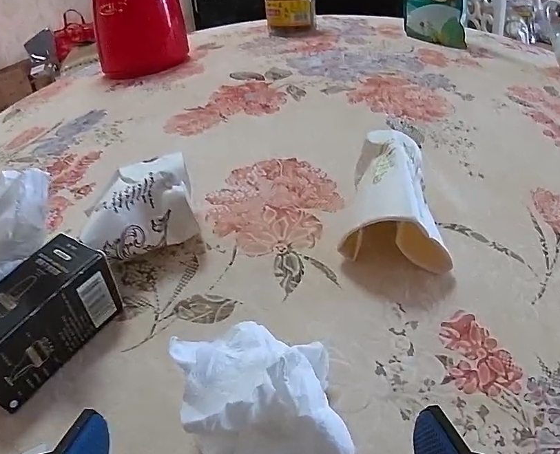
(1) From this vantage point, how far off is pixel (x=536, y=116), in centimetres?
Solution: 42.1
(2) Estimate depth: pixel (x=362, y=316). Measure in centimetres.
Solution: 20.1
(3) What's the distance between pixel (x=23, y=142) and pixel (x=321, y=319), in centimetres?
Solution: 42.7
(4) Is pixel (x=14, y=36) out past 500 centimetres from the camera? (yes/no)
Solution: No
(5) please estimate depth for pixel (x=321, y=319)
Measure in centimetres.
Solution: 20.1
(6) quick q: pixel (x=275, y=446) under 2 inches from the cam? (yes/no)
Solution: No
